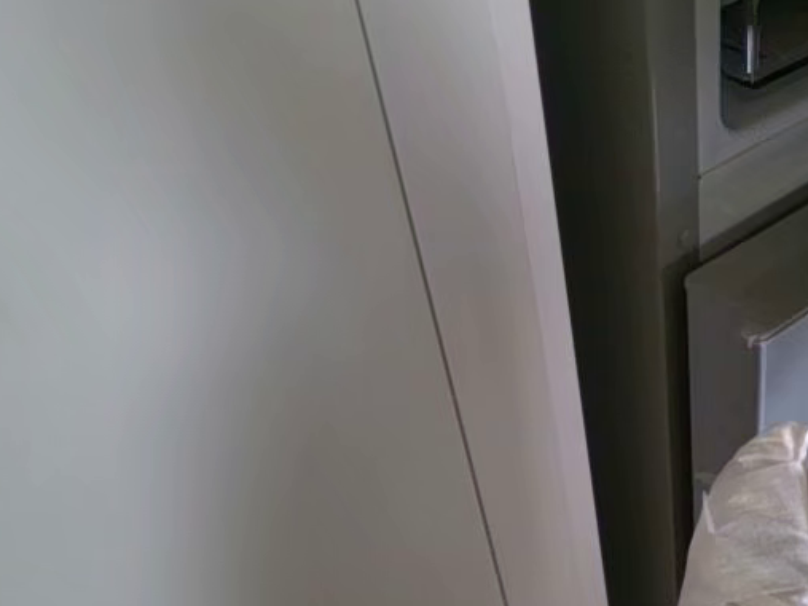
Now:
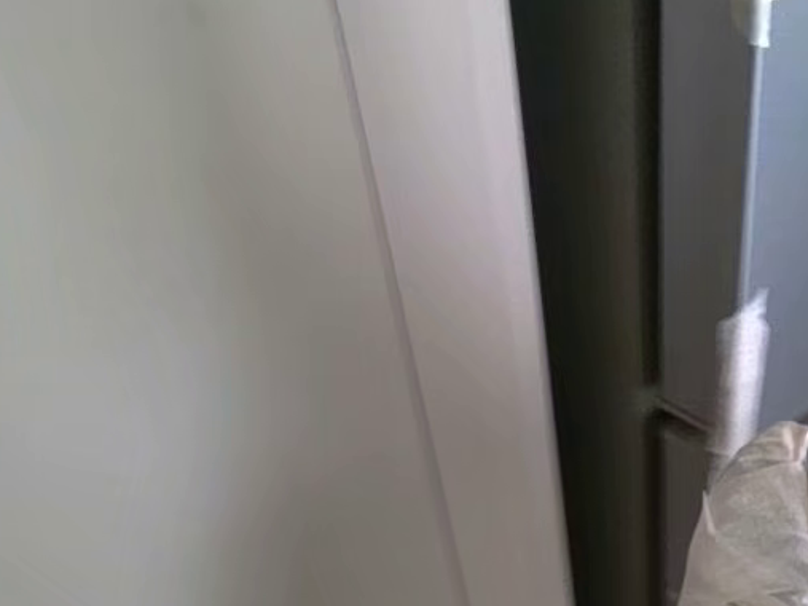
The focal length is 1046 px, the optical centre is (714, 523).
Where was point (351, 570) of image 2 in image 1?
[347, 419]
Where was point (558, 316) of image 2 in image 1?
[569, 148]
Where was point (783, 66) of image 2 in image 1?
out of view
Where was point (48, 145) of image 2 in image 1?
out of view
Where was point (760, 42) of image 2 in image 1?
out of view
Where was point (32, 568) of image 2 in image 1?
out of view
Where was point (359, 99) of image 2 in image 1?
out of view
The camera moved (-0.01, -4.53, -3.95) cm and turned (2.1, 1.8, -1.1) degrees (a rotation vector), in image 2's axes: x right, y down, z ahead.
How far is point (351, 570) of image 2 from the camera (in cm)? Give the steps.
Match in image 1: (347, 419)
Lens distortion: small
Corrected for the turn = (347, 419) rotated by (-2.1, -1.8, 1.1) degrees = (313, 449)
Parallax in y = 449 - 570 = -121 px
Pixels from centre = 449 - 523 = -74 px
Depth = (focal length * move down - pixels from centre * move ahead) / parallax = (1046 * (-4.53) - (-74) * (-3.95)) / (-121) = (-4738.38 - 292.3) / (-121) = -5030.68 / (-121) = 41.6 cm
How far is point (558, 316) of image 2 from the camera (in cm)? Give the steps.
Match in image 1: (569, 148)
Lens distortion: small
Corrected for the turn = (569, 148) rotated by (-2.1, -1.8, 1.1) degrees = (544, 186)
Parallax in y = 186 - 316 = -130 px
Pixels from centre = 186 - 523 = -337 px
Depth = (focal length * move down - pixels from centre * move ahead) / parallax = (1046 * (-4.53) - (-337) * (-3.95)) / (-130) = (-4738.38 - 1331.15) / (-130) = -6069.53 / (-130) = 46.7 cm
